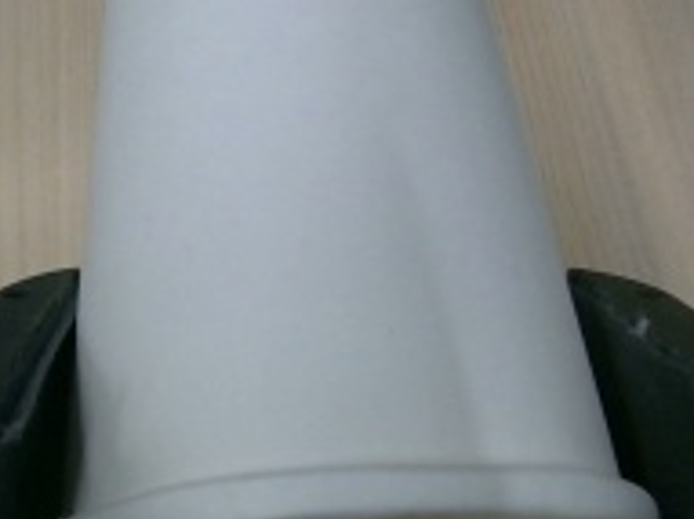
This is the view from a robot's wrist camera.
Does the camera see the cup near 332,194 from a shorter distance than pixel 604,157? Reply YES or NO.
YES
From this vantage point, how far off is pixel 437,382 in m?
roughly 0.06 meters
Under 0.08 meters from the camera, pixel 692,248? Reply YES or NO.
NO
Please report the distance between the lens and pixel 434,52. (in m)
roughly 0.08 meters
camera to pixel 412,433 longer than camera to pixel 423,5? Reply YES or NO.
NO
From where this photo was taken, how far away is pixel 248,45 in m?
roughly 0.07 meters
